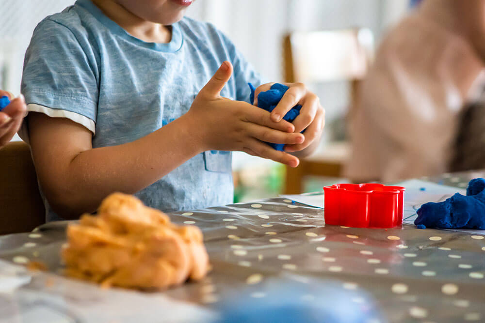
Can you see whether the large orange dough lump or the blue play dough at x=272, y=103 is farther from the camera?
the blue play dough
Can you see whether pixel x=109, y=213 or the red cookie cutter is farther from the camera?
the red cookie cutter
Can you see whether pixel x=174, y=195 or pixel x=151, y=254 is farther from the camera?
pixel x=174, y=195
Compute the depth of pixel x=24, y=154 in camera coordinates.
91.0 centimetres
